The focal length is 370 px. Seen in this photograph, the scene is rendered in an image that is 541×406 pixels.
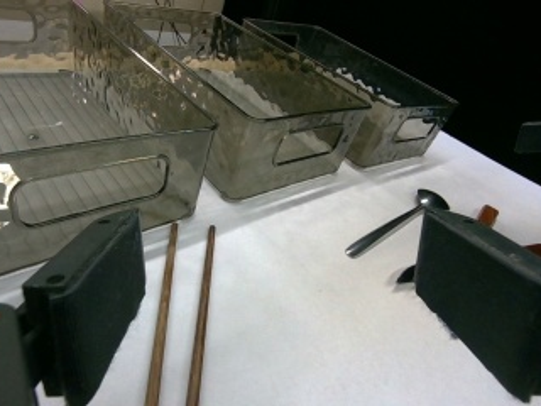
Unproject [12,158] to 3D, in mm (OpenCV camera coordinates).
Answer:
(-113, -20, 154)

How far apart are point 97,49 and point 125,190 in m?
0.156

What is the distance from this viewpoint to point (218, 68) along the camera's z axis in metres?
0.507

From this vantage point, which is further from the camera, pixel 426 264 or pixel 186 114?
pixel 186 114

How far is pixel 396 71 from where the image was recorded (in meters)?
0.507

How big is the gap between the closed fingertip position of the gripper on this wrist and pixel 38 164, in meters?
0.125

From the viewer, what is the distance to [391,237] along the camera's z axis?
0.328 metres

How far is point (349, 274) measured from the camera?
10.77 inches

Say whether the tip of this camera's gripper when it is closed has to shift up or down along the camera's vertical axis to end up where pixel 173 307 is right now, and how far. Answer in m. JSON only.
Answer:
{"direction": "down", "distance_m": 0.052}

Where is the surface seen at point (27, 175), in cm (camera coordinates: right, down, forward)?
(-11.3, -1.3, 16.4)

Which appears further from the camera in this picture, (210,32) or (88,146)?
(210,32)

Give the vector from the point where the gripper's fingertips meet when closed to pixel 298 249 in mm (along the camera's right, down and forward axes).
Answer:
(17, 27, 166)

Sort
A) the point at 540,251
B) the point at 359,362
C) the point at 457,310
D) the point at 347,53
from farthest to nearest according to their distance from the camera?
the point at 347,53
the point at 540,251
the point at 359,362
the point at 457,310

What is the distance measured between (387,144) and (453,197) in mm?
101

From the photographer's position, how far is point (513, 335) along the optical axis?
70mm

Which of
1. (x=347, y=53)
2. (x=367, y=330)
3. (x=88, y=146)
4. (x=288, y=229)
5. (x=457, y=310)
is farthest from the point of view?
(x=347, y=53)

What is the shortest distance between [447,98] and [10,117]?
18.38 inches

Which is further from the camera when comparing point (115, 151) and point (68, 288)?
point (115, 151)

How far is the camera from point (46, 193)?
0.242 m

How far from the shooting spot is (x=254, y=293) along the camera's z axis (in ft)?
0.768

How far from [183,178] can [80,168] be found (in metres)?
0.068

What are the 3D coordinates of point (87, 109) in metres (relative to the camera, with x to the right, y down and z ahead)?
(-0.176, -0.090, 0.342)

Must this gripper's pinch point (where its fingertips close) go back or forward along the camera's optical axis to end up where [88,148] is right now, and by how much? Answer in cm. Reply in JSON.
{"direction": "forward", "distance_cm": 6.2}

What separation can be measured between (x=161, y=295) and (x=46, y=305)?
0.158 metres

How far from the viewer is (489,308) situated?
0.246 ft

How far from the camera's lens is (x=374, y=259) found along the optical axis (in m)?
0.297

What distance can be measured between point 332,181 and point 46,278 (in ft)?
1.084
